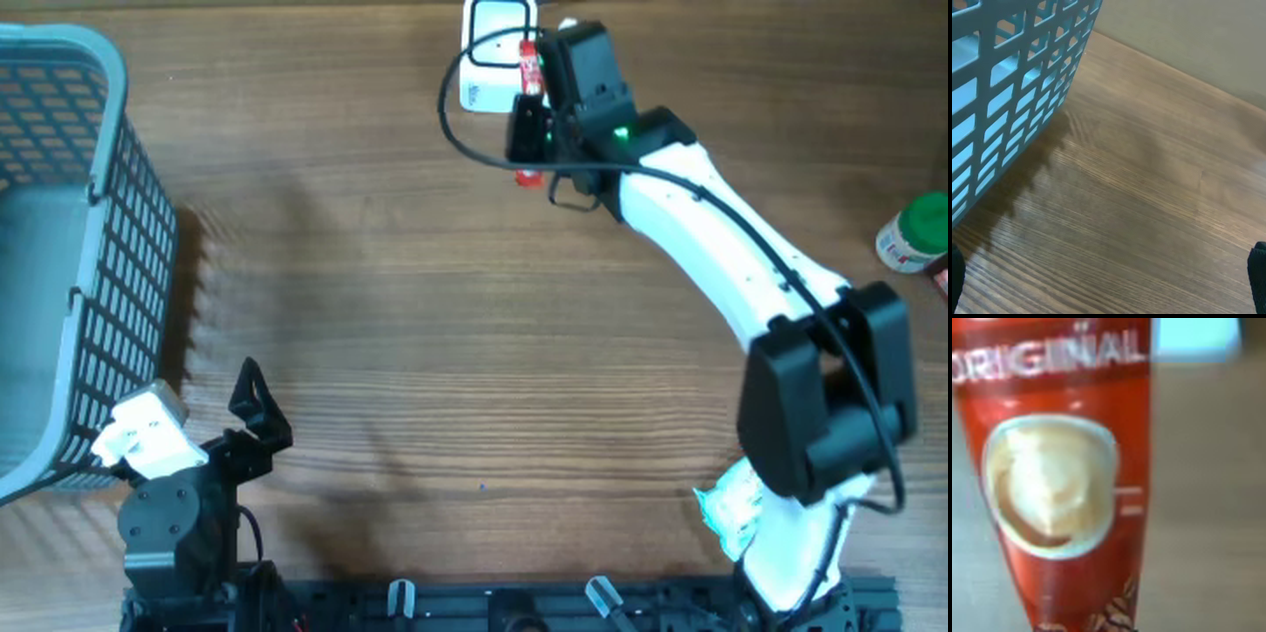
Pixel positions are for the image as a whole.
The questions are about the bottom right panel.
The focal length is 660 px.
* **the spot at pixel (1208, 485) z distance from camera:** 239 millimetres
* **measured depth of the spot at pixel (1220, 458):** 239 millimetres
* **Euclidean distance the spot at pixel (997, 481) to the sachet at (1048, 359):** 16 millimetres
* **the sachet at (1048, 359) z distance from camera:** 71 millimetres
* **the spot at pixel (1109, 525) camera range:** 78 millimetres
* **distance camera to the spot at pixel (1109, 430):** 74 millimetres
